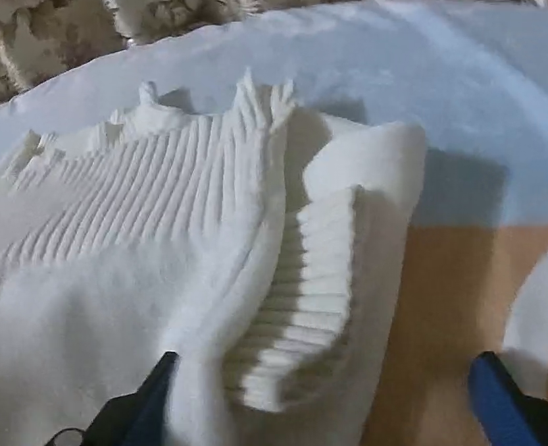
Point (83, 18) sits 57.7 cm from the camera.
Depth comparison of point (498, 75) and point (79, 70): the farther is point (79, 70).
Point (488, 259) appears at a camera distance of 12.3 cm.
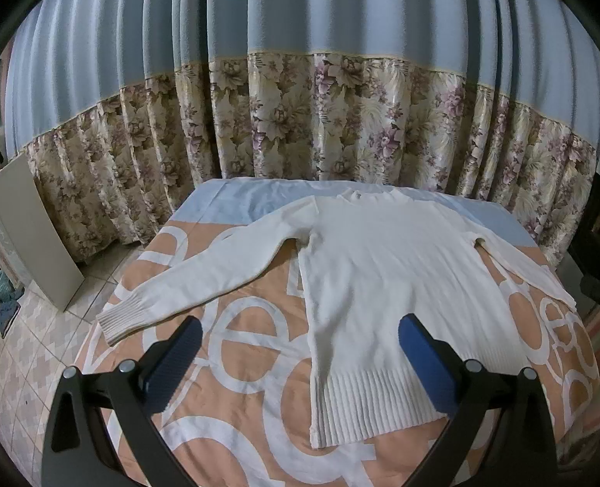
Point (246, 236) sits 45.8 cm from the camera.
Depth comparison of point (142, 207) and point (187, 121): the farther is point (142, 207).
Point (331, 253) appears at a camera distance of 41.7 cm.
